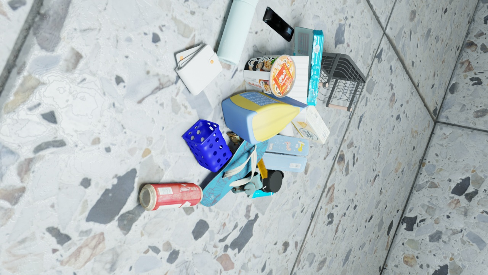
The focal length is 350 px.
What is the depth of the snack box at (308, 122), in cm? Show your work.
Edge pixels: (301, 111), (324, 143)
Actual span ≈ 14.6 cm
Span in pixels = √((324 − 301)² + (143 − 111)²) = 39 px
Depth = focal length × actual span / span in pixels = 350 × 14.6 / 39 = 131.0 cm
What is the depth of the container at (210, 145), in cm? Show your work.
Edge pixels: (195, 122), (223, 166)
Actual span ≈ 14.4 cm
Span in pixels = √((223 − 195)² + (166 − 122)²) = 52 px
Depth = focal length × actual span / span in pixels = 350 × 14.4 / 52 = 96.9 cm
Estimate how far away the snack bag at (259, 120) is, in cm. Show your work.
Edge pixels: (229, 129), (303, 103)
Actual span ≈ 22.8 cm
Span in pixels = √((303 − 229)² + (129 − 103)²) = 78 px
Depth = focal length × actual span / span in pixels = 350 × 22.8 / 78 = 102.3 cm
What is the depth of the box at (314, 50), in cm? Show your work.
Edge pixels: (315, 29), (307, 105)
Actual span ≈ 24.8 cm
Span in pixels = √((315 − 307)² + (105 − 29)²) = 76 px
Depth = focal length × actual span / span in pixels = 350 × 24.8 / 76 = 114.2 cm
